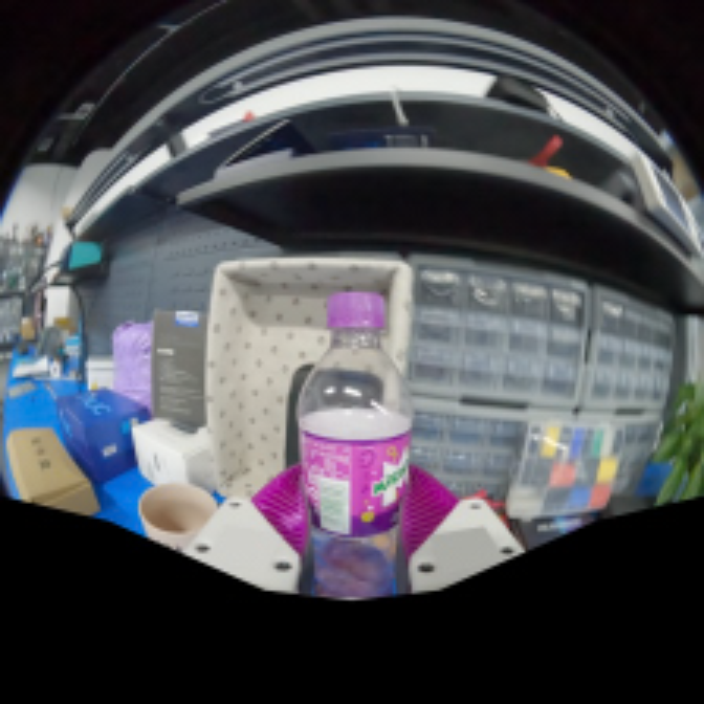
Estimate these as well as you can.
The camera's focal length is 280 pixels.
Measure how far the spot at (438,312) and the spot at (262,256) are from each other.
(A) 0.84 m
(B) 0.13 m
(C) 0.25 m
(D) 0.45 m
(D) 0.45 m
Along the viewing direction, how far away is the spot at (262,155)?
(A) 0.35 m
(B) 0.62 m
(A) 0.35 m
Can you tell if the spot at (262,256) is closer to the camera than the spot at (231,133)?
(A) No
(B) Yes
(A) No
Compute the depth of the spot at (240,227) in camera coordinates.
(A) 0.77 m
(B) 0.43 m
(B) 0.43 m
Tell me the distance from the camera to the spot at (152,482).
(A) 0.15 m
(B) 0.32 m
(B) 0.32 m
